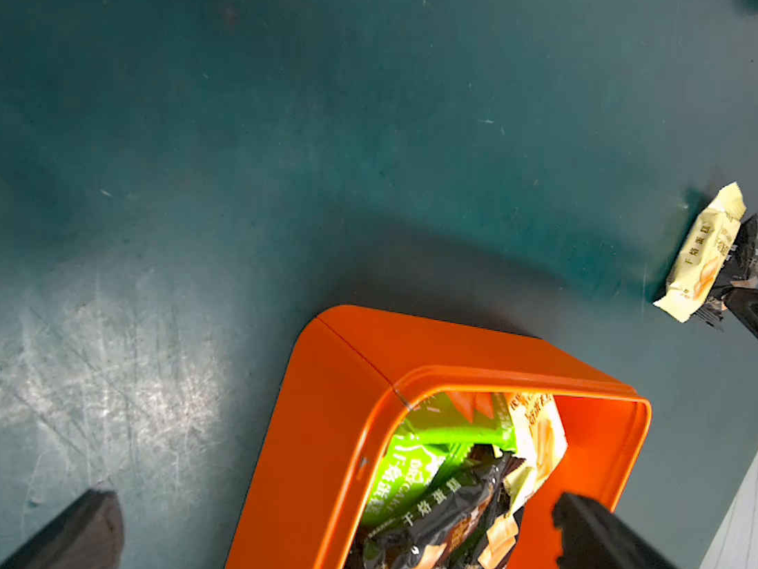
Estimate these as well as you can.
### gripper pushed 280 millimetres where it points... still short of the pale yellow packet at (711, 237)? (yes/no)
No

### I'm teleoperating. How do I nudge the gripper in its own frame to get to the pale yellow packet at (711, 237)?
Right: 24.8 centimetres, down: 3.8 centimetres, forward: 22.0 centimetres

